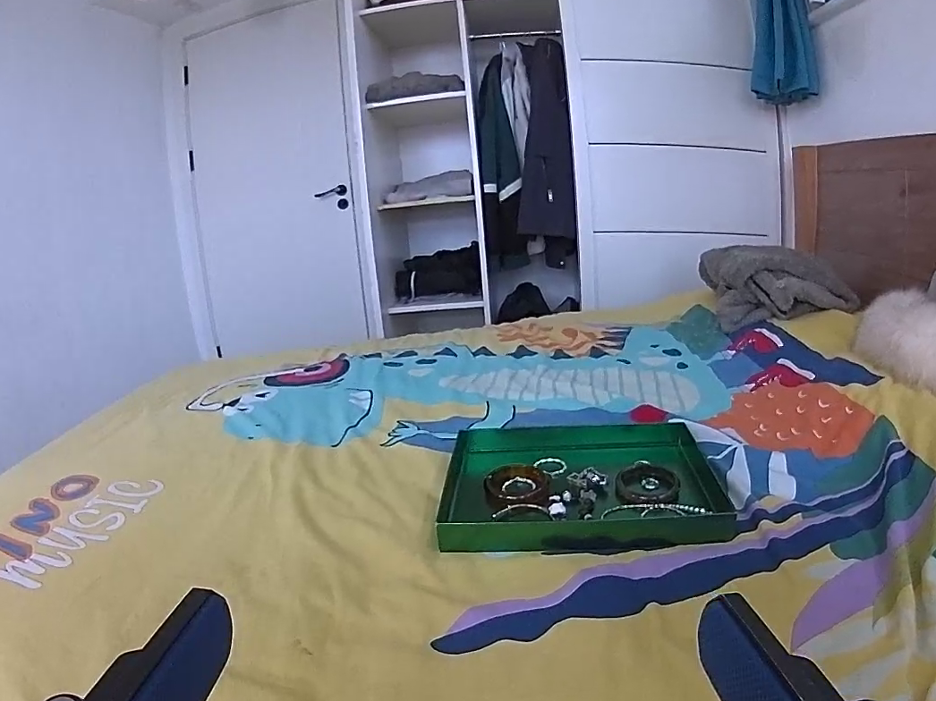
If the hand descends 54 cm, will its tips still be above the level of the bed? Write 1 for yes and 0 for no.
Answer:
0
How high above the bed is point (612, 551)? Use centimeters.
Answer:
0.0 cm
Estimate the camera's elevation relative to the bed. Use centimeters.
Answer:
32.7 cm
